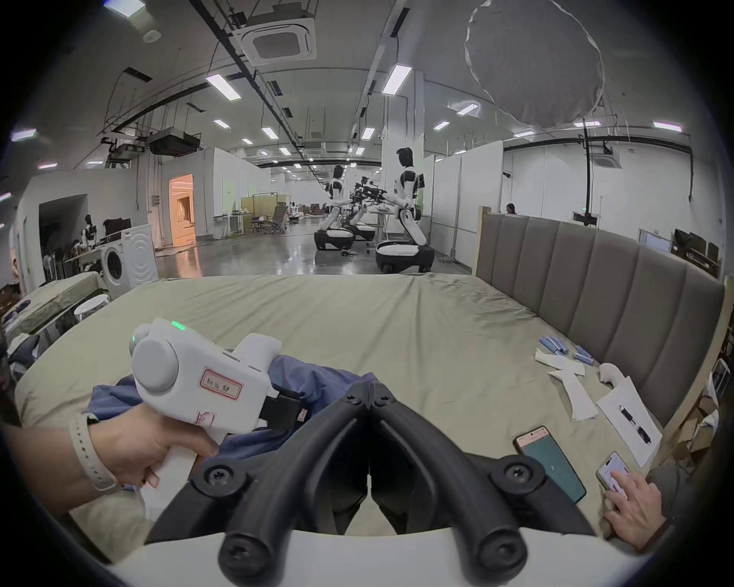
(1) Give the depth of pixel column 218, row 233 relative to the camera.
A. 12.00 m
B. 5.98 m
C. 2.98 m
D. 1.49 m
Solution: B
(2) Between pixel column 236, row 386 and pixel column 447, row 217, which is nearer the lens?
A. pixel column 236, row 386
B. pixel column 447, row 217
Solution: A
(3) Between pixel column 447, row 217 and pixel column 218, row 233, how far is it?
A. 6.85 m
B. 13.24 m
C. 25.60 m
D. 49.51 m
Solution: A
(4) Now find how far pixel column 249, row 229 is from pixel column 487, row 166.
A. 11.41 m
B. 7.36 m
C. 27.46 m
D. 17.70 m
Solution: B
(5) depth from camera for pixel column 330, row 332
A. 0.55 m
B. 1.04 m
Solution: A
